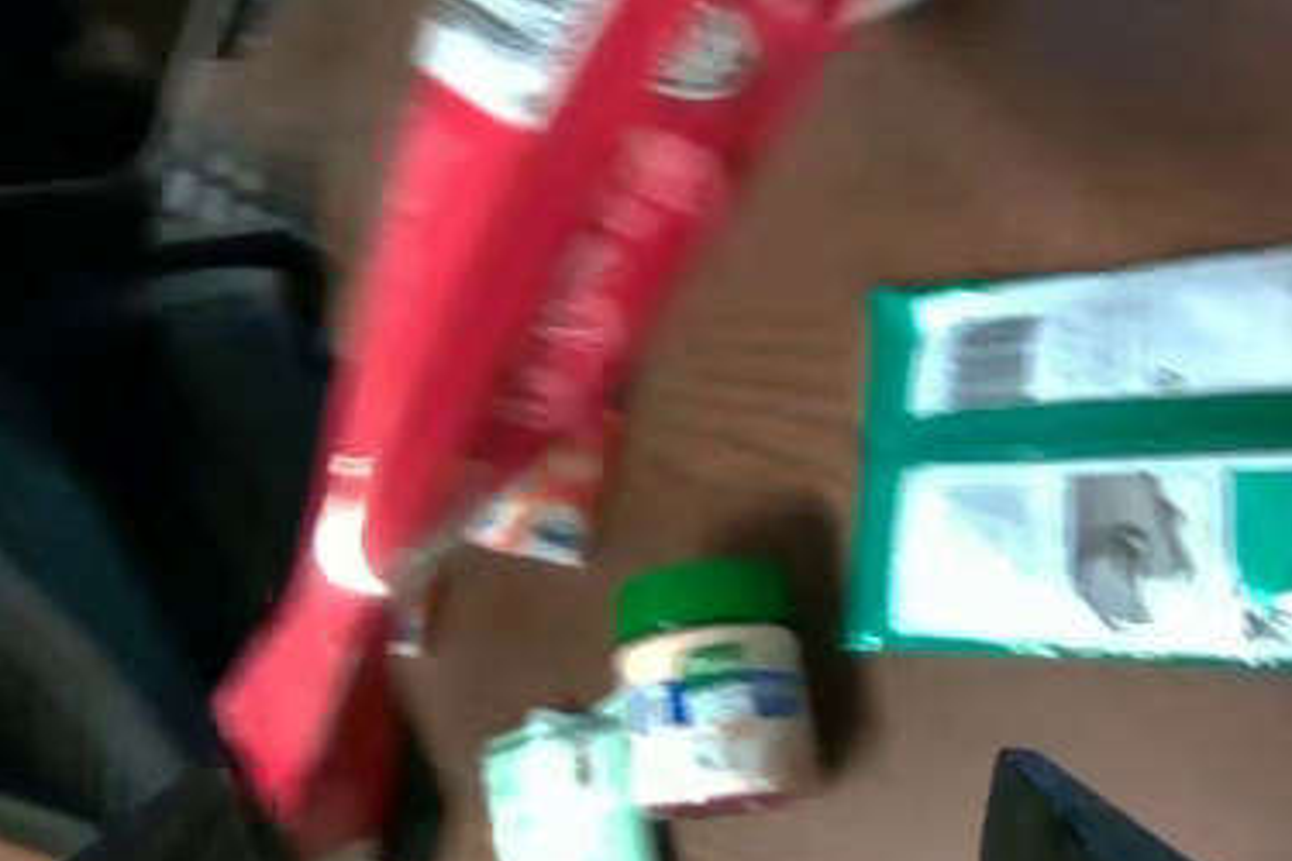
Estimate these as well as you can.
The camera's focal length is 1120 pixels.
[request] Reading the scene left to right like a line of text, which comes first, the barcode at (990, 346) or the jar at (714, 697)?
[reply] The jar
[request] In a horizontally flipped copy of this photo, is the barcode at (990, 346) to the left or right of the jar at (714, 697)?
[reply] Left
